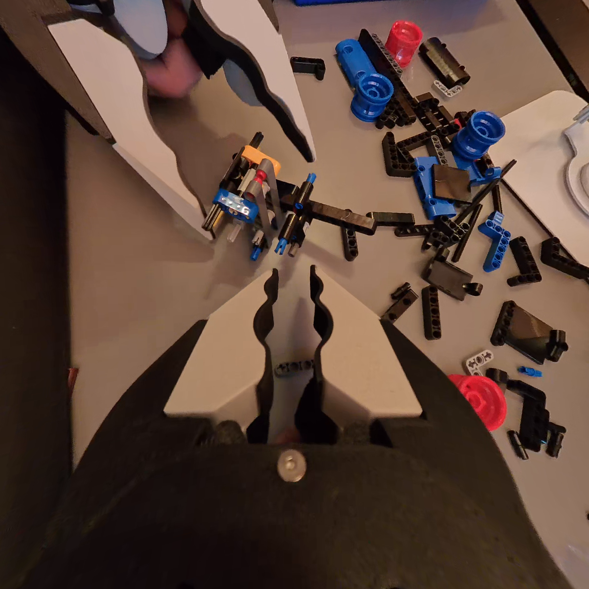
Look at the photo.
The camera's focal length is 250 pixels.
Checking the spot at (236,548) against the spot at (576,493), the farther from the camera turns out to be the spot at (576,493).
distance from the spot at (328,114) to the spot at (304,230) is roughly 13.6 centimetres
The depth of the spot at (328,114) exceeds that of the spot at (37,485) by 10.5 centimetres.
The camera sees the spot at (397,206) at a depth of 20.3 centimetres.
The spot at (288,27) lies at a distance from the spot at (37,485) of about 38.9 centimetres.
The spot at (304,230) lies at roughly 15.7 centimetres from the camera.
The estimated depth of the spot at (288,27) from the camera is 24.2 centimetres.
